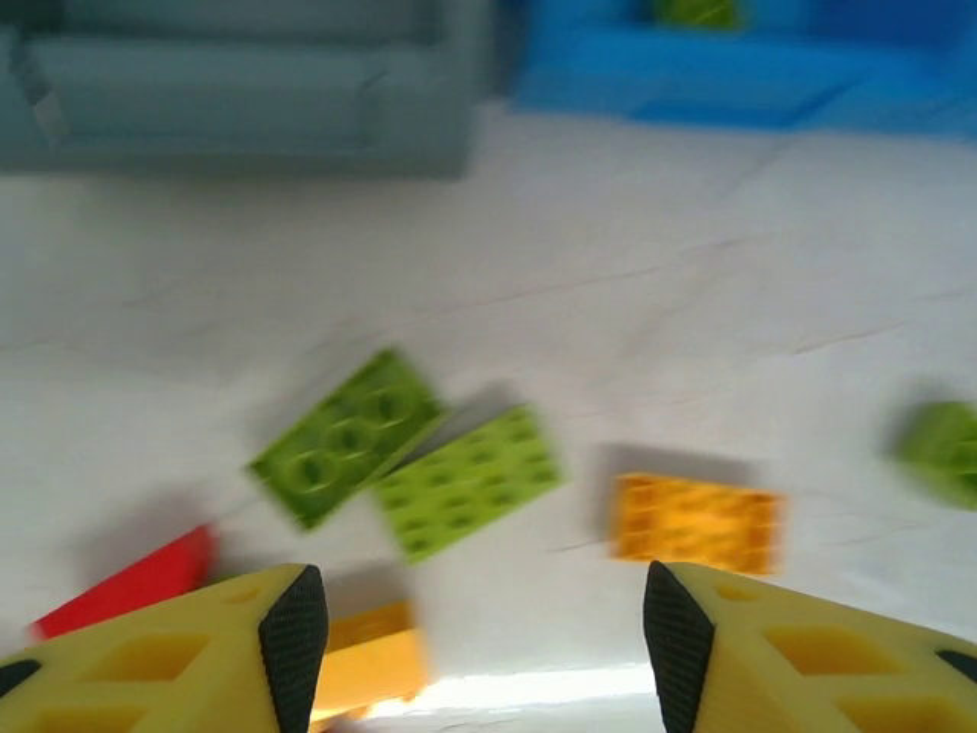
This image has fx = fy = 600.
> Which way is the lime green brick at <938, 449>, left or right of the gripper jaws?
Right.
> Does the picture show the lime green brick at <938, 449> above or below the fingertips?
Above.
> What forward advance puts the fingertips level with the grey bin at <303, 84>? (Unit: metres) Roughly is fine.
Around 0.12 m.
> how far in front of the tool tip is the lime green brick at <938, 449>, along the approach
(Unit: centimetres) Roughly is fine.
Around 13 cm.
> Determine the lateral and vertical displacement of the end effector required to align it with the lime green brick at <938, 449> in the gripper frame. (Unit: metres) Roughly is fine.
Right by 0.18 m / down by 0.06 m.
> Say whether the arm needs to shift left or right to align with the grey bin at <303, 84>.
Left.
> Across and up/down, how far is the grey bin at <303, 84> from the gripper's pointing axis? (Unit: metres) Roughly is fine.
Left by 0.05 m / up by 0.07 m.
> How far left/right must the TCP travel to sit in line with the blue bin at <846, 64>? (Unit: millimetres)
Right by 121 mm.
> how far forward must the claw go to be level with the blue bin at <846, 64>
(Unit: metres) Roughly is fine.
Around 0.15 m.
